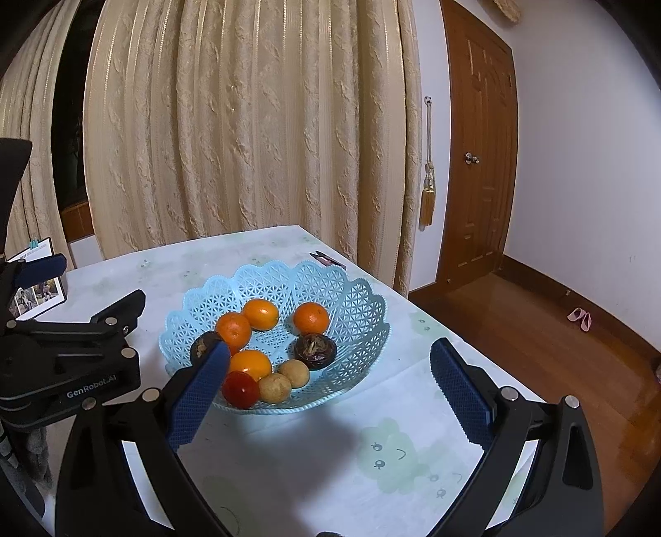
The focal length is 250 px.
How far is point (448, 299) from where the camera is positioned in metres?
1.673

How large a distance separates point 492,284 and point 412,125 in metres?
1.627

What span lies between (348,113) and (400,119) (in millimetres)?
219

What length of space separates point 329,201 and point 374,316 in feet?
2.324

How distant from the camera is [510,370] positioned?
3.400 feet

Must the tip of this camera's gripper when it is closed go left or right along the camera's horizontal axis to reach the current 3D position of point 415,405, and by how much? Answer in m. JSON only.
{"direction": "right", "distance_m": 0.074}

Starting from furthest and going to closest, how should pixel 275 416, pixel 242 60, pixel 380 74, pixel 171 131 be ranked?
pixel 380 74 > pixel 171 131 > pixel 242 60 > pixel 275 416

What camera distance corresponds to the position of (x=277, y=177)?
2.676 ft

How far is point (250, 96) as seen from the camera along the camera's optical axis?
1.862ft

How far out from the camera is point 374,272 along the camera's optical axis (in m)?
1.021

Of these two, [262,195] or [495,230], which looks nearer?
[262,195]

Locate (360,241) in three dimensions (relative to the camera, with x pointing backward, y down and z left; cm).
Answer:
(-99.6, -11.6, -12.8)

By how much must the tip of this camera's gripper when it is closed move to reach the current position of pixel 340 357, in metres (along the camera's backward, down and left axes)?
(-0.106, 0.046, -0.011)

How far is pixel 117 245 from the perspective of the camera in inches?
23.89

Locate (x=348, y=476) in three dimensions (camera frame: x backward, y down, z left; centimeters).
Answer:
(-13.4, 14.3, -1.4)

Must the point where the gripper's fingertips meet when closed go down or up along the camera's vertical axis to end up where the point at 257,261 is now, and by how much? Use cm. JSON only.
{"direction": "up", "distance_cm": 5.4}

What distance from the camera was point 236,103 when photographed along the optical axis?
56.8 cm

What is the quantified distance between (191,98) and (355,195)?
0.633m

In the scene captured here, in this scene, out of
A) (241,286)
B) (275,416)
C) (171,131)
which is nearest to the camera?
(275,416)

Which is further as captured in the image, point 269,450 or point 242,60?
point 242,60

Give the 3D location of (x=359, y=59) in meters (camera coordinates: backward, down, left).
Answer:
(-0.699, -0.790, -0.118)

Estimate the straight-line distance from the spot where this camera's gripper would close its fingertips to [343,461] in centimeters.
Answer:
10.2

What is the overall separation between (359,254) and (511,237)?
1748 mm

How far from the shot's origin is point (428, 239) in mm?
1347

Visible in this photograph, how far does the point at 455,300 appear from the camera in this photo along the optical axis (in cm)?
165.1

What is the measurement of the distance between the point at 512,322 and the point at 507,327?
0.092 metres

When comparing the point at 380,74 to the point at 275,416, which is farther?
the point at 380,74
